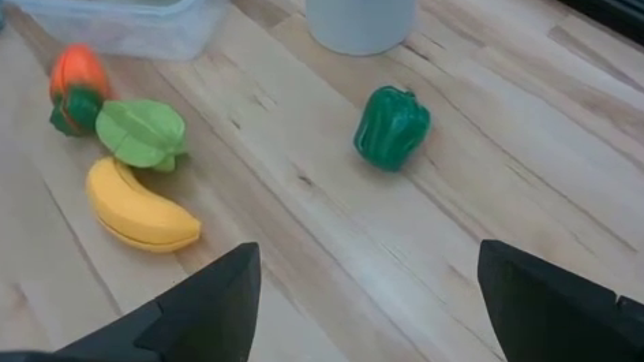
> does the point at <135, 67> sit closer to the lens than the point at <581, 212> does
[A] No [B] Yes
A
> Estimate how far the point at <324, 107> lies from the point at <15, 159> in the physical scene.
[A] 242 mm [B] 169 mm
A
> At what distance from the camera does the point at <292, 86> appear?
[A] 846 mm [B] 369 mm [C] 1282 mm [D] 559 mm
B
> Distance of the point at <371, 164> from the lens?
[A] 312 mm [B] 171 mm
A
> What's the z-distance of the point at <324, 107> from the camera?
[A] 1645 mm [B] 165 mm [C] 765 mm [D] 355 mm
D
